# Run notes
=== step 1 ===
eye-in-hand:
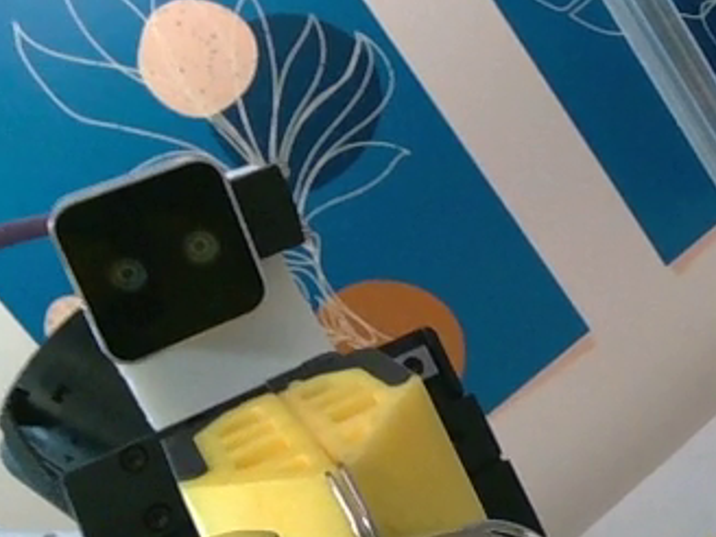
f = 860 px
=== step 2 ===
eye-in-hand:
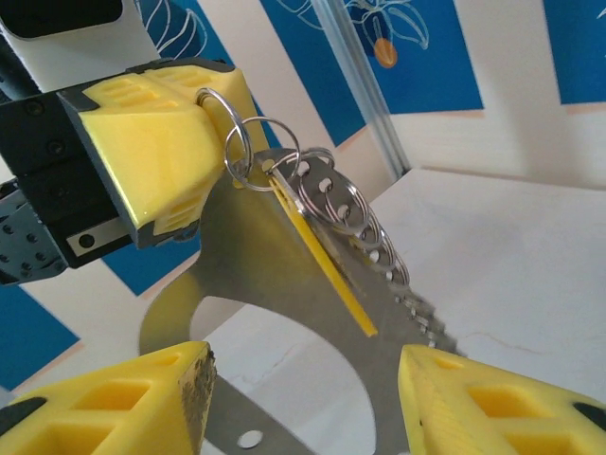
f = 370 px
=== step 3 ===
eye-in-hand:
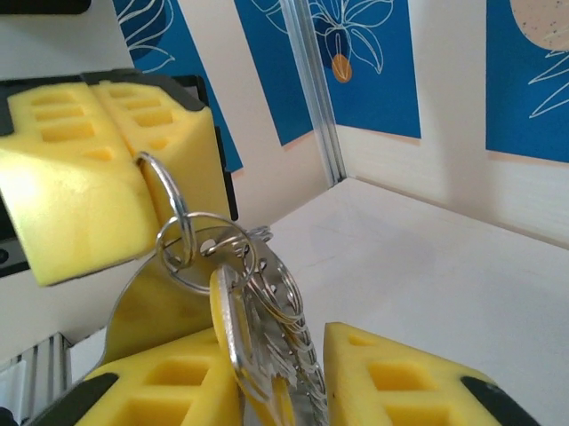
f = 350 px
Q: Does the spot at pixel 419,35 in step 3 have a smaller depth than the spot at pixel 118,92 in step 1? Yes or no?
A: Yes.
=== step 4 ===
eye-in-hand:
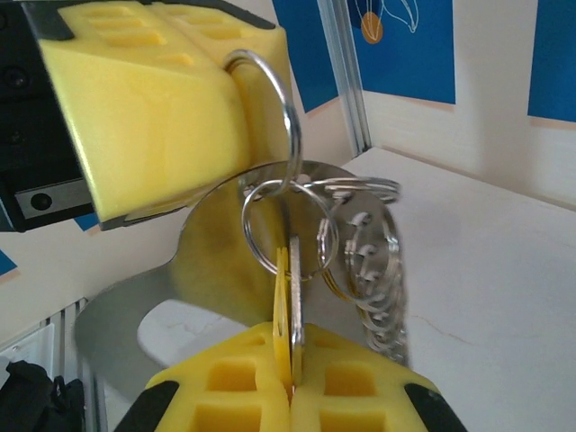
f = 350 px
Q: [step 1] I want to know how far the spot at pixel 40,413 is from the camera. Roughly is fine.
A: ~282 mm.
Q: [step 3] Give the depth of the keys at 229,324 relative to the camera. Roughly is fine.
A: ~68 mm.
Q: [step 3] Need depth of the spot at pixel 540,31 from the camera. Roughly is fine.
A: ~418 mm.
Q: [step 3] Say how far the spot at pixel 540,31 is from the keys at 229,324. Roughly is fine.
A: ~533 mm.
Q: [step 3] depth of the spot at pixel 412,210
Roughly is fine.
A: ~693 mm.
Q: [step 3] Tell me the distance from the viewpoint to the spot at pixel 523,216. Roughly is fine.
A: ~556 mm.
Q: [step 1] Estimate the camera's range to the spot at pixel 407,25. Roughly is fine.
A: ~810 mm.
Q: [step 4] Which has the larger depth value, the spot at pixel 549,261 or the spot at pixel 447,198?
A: The spot at pixel 447,198.
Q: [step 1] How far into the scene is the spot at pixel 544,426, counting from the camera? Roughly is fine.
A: ~855 mm.
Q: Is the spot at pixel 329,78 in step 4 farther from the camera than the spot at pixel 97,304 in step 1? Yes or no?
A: Yes.
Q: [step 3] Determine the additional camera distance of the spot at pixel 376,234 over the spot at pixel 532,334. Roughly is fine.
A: ~245 mm.
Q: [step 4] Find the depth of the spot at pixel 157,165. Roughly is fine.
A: ~61 mm.
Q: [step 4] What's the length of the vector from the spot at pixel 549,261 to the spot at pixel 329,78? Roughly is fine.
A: ~561 mm.
